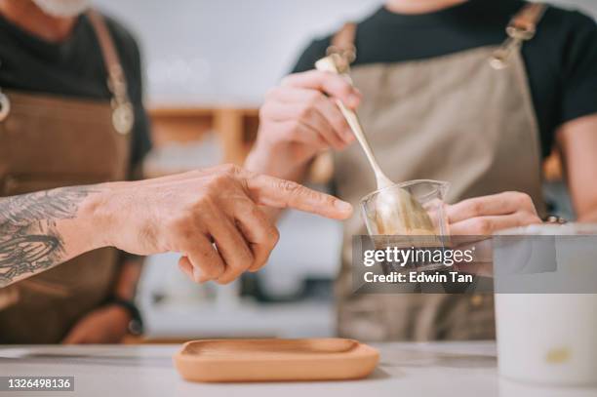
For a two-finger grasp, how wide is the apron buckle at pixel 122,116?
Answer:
2.6 cm.
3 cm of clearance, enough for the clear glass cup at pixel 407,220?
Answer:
No.
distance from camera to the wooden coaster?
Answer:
61.9 cm.
